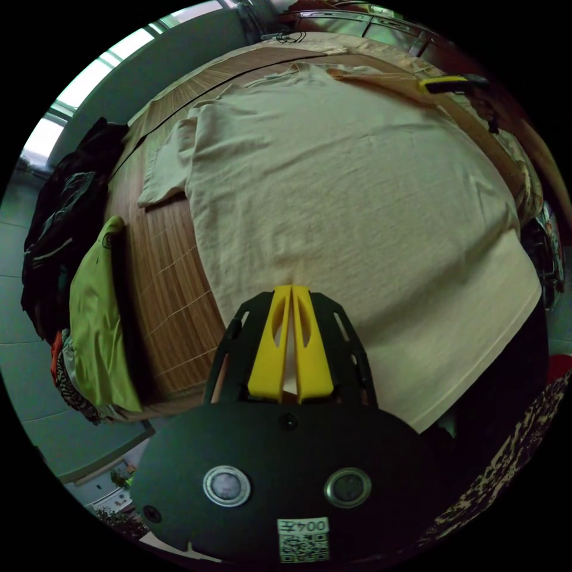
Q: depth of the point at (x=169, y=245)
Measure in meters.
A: It's roughly 0.422 meters from the lens.
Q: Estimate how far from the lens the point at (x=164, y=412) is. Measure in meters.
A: Roughly 0.409 meters.
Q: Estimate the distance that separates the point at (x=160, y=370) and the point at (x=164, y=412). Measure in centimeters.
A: The distance is about 19.7 centimeters.
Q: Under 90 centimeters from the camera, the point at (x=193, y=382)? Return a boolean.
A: true
